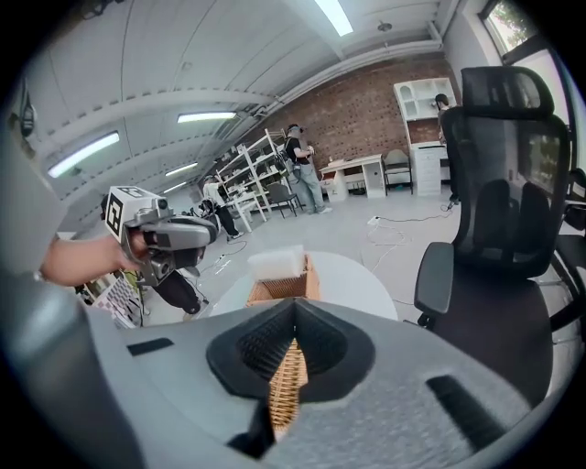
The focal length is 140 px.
i need the depth for the spot at (300, 180)
Measure in m. 2.48 metres
Estimate how far from the lens the white block seen at (280, 263) is. Measure in m. 0.24 metres
Is distance camera to the box seen at (286, 288) smaller than 0.6 metres? Reply YES or NO. YES
I'd like the distance from the camera to the spot at (336, 141). Measure in m. 2.68 metres
